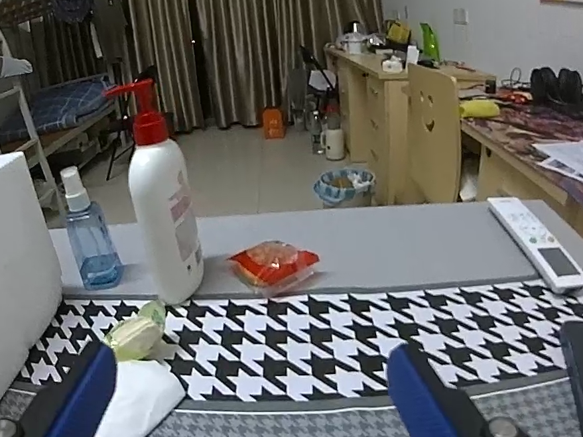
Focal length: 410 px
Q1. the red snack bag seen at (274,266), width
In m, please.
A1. Looks like 0.070 m.

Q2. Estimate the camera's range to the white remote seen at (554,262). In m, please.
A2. I'd estimate 0.324 m.

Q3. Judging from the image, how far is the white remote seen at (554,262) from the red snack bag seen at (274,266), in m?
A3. Around 0.286 m.

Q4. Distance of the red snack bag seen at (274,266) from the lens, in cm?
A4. Somewhere near 37.0 cm.

